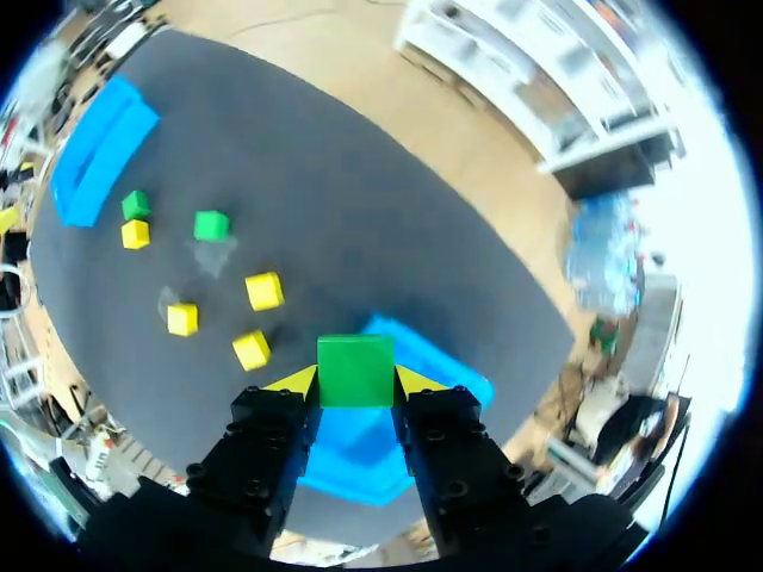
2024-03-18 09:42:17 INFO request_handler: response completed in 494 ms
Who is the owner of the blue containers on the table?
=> The photo does not reveal who owns the blue containers.
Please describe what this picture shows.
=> A gripper holds a green block above a blue container on a dark table, with yellow and green blocks and another blue container also on the table.
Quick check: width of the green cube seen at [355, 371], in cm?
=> 3.3 cm
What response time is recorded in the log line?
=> The recorded response time is 494 ms.
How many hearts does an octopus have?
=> An octopus has three hearts.
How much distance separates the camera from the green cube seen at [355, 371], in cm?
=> 10.3 cm
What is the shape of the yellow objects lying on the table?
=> The yellow objects on the table are cube-shaped.
